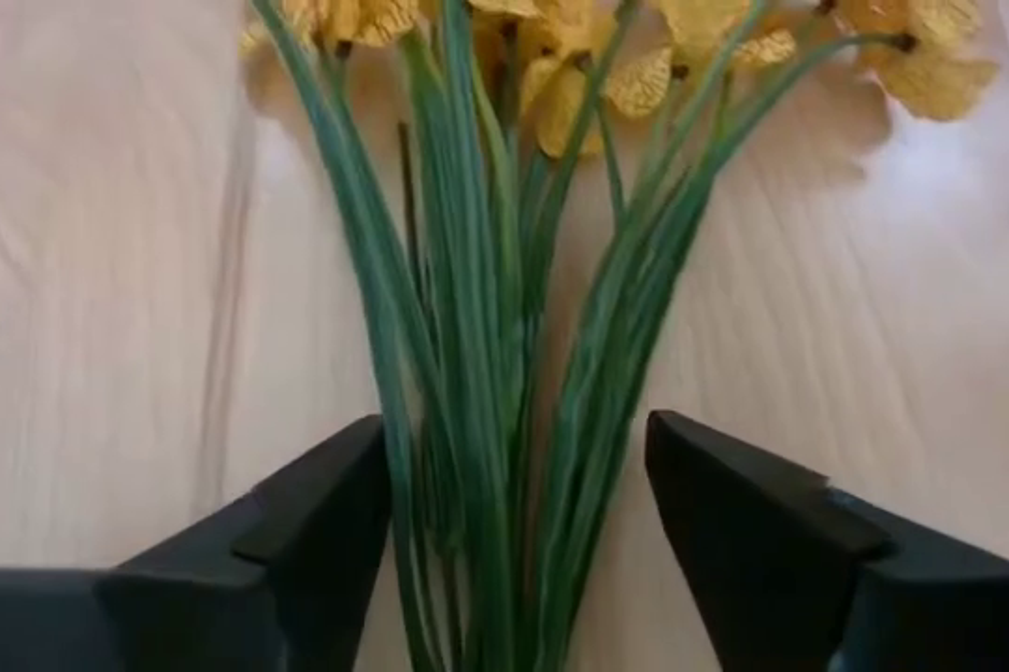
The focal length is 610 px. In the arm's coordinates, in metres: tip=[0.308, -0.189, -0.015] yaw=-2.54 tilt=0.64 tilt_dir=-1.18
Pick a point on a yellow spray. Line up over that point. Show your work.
Yellow spray: at (492, 280)
Where the gripper would land: (515, 448)
Error right in the picture ≈ -0.005 m
Error up in the picture ≈ 0.030 m
Picture right, in the arm's axes = (cos(yaw), sin(yaw)) = (cos(-2.54), sin(-2.54)) = (-0.824, -0.566)
Picture up, in the arm's axes = (-sin(yaw), cos(yaw)) = (0.566, -0.824)
Move = error right * picture right + error up * picture up = -0.005 * (-0.824, -0.566) + 0.030 * (0.566, -0.824) = (0.021, -0.022) m
New position = tip + move = (0.308, -0.189) + (0.021, -0.022) = (0.329, -0.211) m
Distance to move = sqrt(0.021^2 + (-0.022)^2) = 0.030 m
Lined up before moving (within 0.02 m)? 0.030 >= 0.02, so no
